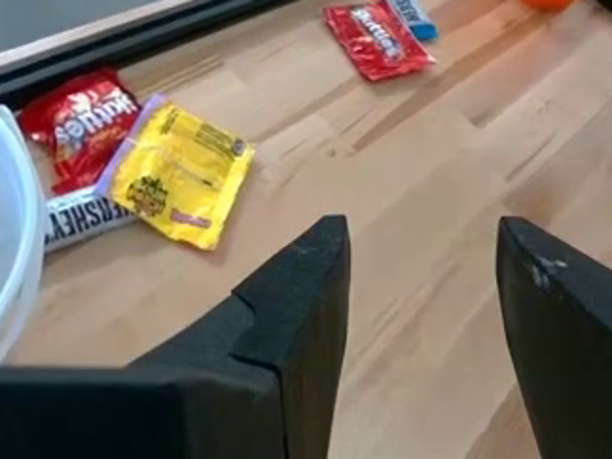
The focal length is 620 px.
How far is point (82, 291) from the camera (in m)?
0.312
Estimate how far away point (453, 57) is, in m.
0.555
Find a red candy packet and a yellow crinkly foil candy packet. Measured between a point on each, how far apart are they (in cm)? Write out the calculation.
Red candy packet: at (76, 120), depth ≈ 35.3 cm
Yellow crinkly foil candy packet: at (173, 175), depth ≈ 36.0 cm
Gap in the image plane ≈ 6.3 cm
Depth gap = 36.0 - 35.3 = 0.7 cm
Distance = sqrt(gap in the image plane^2 + depth gap^2) = sqrt(6.3^2 + 0.7^2) = 6.3 cm
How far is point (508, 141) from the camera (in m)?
0.515
